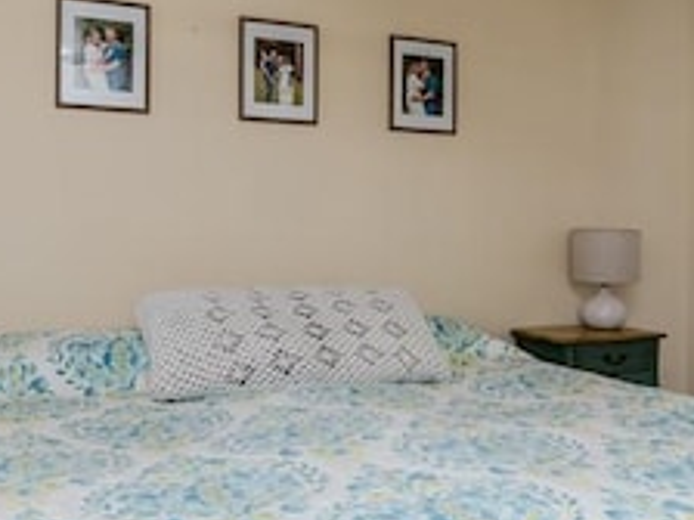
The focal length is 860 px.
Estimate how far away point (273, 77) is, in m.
3.037
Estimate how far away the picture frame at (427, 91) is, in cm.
328.7
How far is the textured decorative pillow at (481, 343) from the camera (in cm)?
276.8
